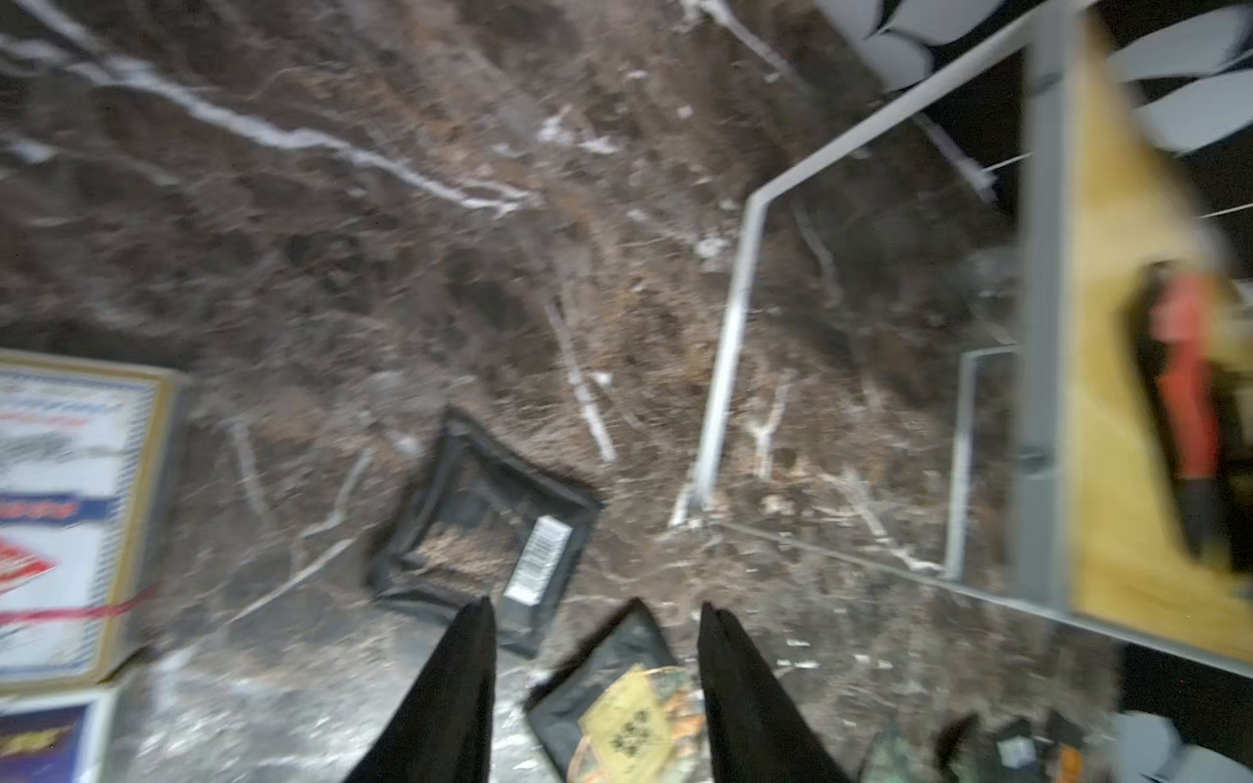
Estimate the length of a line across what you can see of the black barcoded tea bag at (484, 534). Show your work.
Real span ≈ 8.7 cm
Opposite edges: (401, 497), (573, 575)
Span in the image = √((573 - 401)² + (575 - 497)²) = 189 px
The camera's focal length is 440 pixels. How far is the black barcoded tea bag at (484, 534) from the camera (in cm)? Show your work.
Distance = focal length × real span / span in the image = 440 × 8.7 / 189 = 20.3 cm
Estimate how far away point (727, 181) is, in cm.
29.3
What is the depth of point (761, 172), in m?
0.310
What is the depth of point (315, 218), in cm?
18.2
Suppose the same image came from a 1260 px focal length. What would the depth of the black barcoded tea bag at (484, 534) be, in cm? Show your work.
Distance = focal length × real span / span in the image = 1260 × 8.7 / 189 = 58.0 cm
